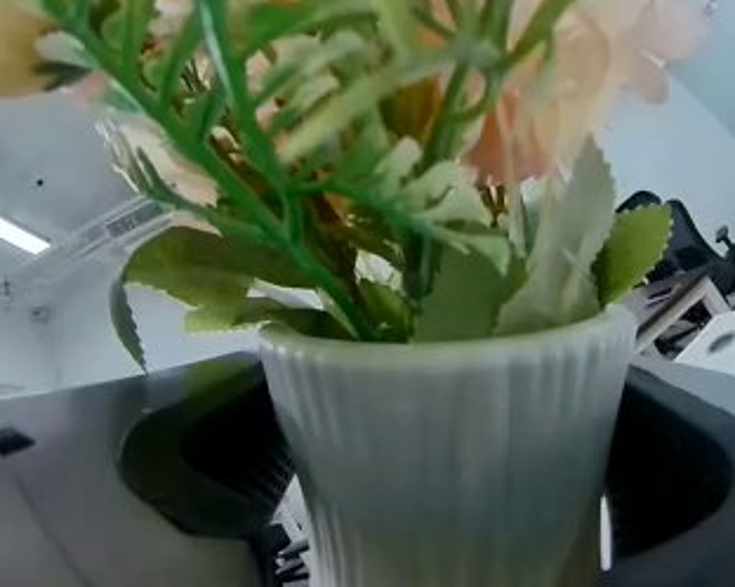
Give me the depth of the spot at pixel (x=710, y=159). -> 2.76 m.
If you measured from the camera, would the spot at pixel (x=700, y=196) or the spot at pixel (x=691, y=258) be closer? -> The spot at pixel (x=691, y=258).
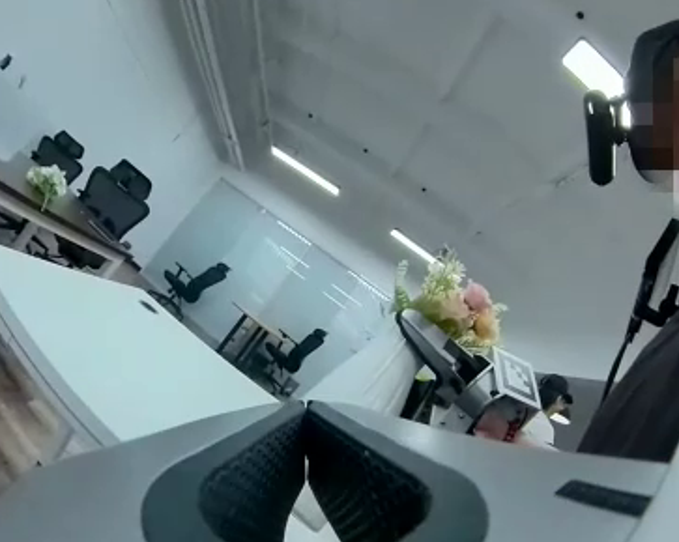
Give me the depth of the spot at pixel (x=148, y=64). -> 2.48 m.
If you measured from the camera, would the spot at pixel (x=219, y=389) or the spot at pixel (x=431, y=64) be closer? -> The spot at pixel (x=219, y=389).
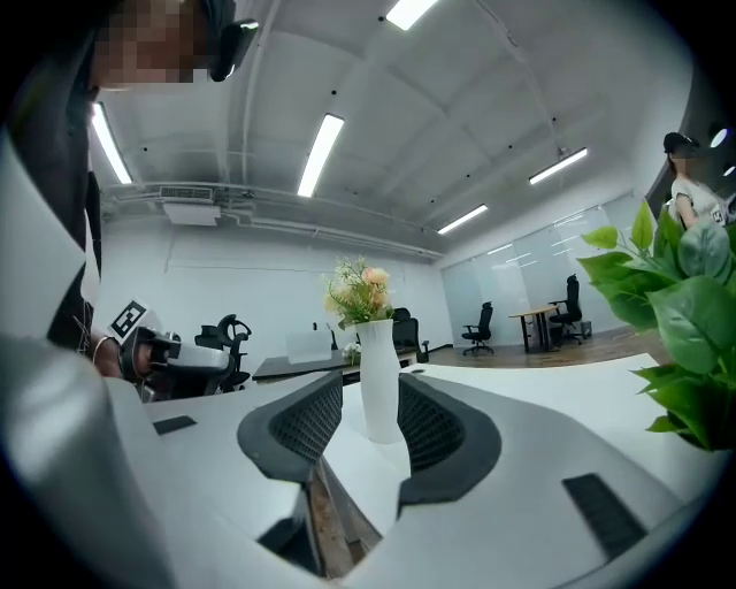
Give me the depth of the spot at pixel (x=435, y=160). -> 2.77 m.
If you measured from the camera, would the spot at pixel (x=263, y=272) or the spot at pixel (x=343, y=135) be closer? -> The spot at pixel (x=343, y=135).
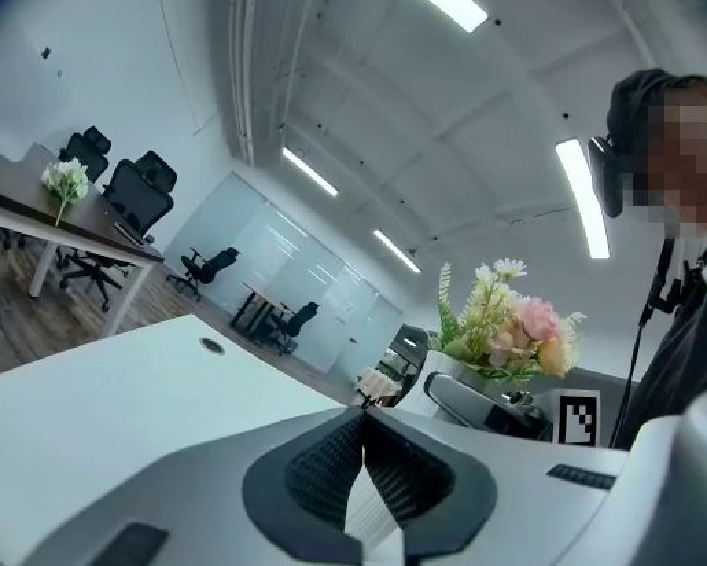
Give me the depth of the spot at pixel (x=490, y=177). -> 2.46 m.
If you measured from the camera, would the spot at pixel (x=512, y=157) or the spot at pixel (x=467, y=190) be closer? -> The spot at pixel (x=512, y=157).
